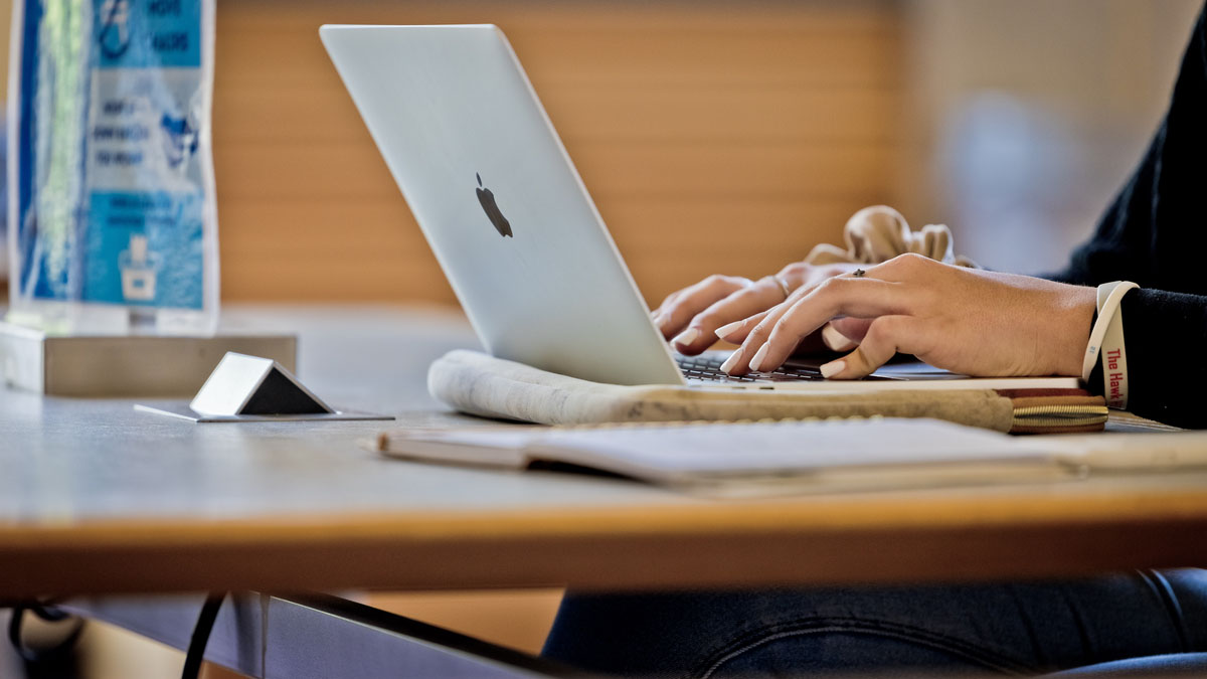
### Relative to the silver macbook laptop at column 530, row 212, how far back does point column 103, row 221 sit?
Estimated 26.4 cm.

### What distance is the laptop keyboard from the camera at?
Looks like 104.7 cm.

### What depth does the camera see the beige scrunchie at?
124.6 cm, roughly.

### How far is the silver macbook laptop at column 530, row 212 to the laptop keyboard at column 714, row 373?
I get 16.4 cm.

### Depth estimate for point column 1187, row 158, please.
Point column 1187, row 158 sits about 125.5 cm away.

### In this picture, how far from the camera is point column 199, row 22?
Somewhere near 116.1 cm.

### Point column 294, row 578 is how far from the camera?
Close to 67.4 cm.

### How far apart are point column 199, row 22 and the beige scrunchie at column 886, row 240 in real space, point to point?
About 44.5 cm apart.

